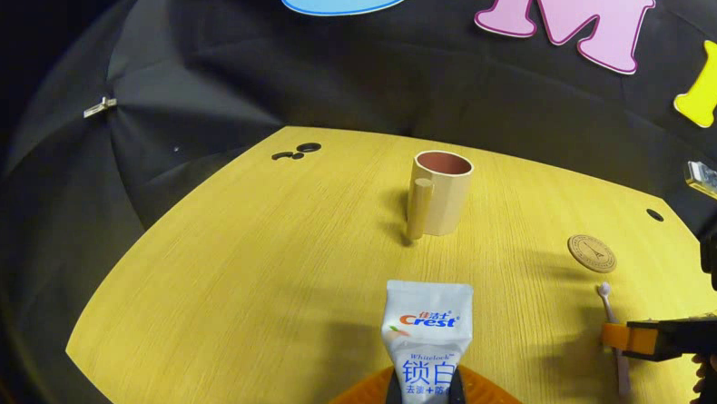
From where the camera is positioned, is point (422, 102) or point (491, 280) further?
point (422, 102)

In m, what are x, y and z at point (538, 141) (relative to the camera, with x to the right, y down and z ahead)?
(0.391, -0.172, 0.554)

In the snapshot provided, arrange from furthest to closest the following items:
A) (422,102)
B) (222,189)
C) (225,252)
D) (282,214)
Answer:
(422,102) > (222,189) > (282,214) > (225,252)

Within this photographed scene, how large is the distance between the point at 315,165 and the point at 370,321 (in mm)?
373

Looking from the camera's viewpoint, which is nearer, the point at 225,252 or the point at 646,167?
the point at 225,252

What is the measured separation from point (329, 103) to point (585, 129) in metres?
0.58

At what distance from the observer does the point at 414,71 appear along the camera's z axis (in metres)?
0.54

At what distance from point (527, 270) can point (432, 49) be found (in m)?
0.49

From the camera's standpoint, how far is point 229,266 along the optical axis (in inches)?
12.90

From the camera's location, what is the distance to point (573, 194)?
1.592 feet

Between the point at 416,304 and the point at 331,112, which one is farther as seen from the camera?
the point at 331,112

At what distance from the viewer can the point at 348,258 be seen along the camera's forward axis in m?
0.34

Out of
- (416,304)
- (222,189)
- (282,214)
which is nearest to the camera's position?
(416,304)

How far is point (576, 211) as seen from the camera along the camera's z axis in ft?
1.41

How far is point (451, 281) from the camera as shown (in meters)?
0.30

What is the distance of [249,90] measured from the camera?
0.65 meters

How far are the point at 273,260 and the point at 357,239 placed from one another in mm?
110

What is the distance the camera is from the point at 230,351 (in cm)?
22.8

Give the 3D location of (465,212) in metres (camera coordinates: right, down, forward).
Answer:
(0.162, 0.017, 0.424)

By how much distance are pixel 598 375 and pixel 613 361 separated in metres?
0.03

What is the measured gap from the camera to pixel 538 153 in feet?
1.90

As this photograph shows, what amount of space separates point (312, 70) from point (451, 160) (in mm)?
420

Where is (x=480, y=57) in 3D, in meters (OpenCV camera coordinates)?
(0.212, -0.332, 0.471)
